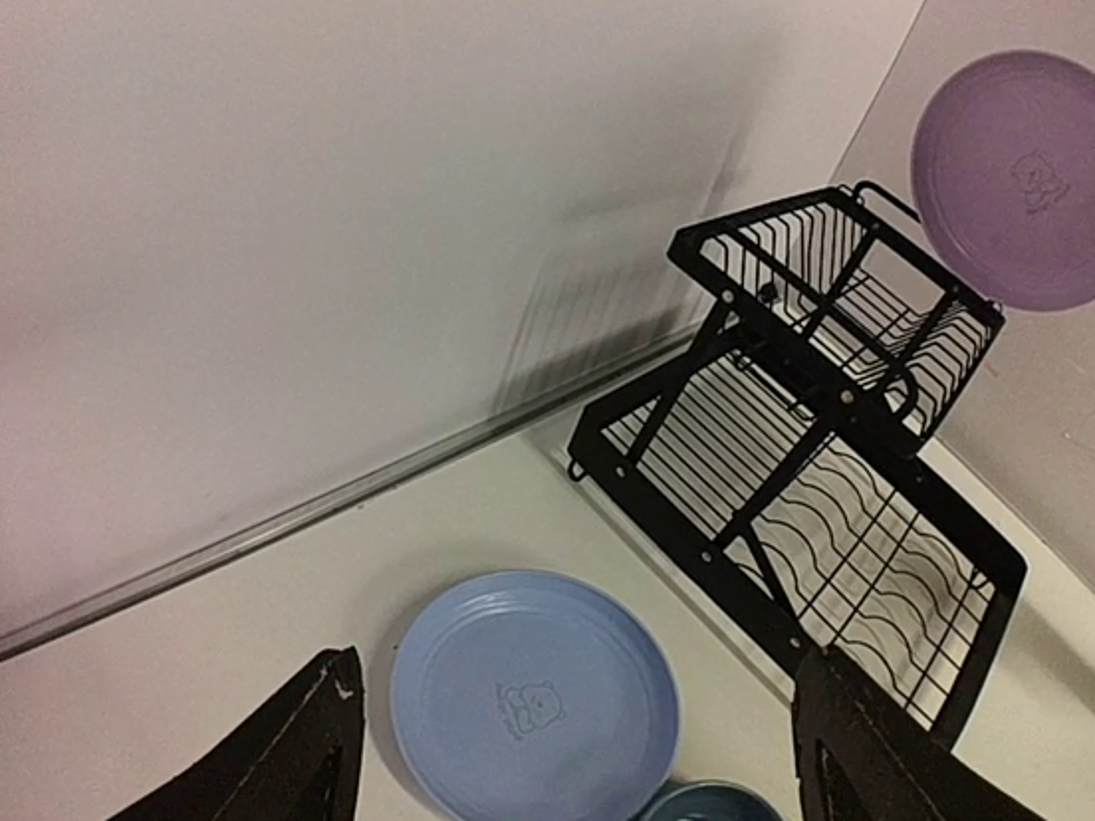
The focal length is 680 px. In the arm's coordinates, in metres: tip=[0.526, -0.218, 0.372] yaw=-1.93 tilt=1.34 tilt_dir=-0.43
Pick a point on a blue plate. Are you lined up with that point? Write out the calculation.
Blue plate: at (534, 697)
Spot straight below the gripper: below the picture
Offset right in the picture ≈ 0.072 m
Offset up in the picture ≈ 0.136 m
Picture right, in the arm's axes = (cos(yaw), sin(yaw)) = (cos(-1.93), sin(-1.93)) = (-0.352, -0.936)
Picture up, in the arm's axes = (-sin(yaw), cos(yaw)) = (0.936, -0.352)
Move = offset right × picture right + offset up × picture up = 0.072 × (-0.352, -0.936) + 0.136 × (0.936, -0.352) = (0.102, -0.115) m
Target = tip + move = (0.526, -0.218) + (0.102, -0.115) = (0.628, -0.333) m
Distance to move = √(0.102² + (-0.115)²) = 0.154 m
Lined up (within 0.02 m)? 0.154 ≥ 0.02, so no
